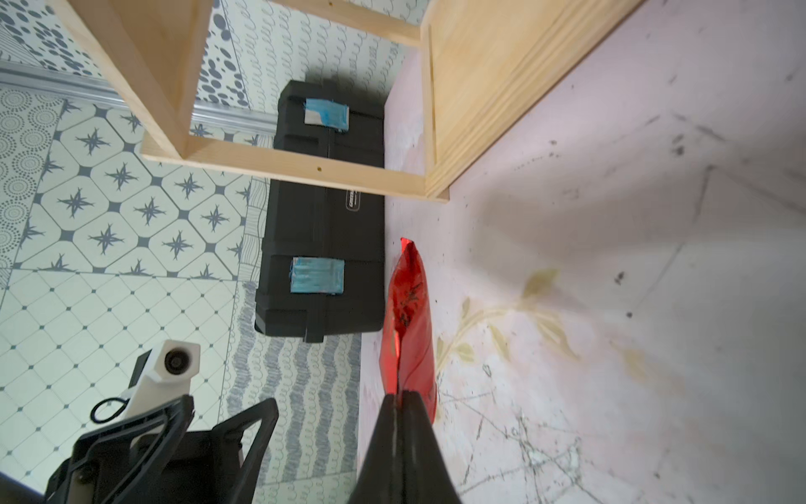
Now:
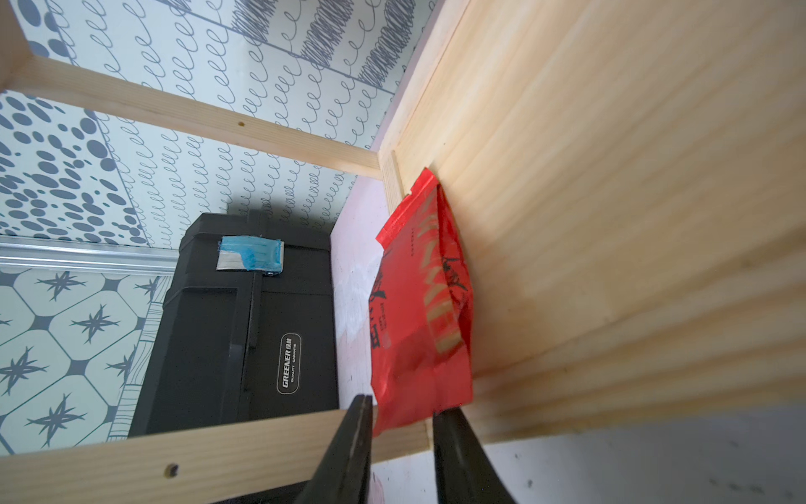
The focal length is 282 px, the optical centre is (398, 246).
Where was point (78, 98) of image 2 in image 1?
out of view
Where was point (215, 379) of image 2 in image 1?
[309, 192]
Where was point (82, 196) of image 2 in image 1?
[208, 62]
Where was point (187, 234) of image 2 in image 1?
[282, 95]
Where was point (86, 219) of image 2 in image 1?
[210, 82]
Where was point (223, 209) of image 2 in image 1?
[302, 78]
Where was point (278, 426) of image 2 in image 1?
[357, 167]
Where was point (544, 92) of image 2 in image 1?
out of view
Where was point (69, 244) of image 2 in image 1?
[199, 102]
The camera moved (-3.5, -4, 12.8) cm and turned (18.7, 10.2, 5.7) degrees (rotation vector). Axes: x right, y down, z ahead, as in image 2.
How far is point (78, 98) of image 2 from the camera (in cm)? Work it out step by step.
In image 1: out of view, so can't triangulate
Depth by eye ≈ 14.0 cm
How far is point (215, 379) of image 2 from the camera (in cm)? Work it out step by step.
In image 1: (309, 192)
Lens distortion: small, but non-square pixels can throw off triangulation
Depth by eye ≈ 26.7 cm
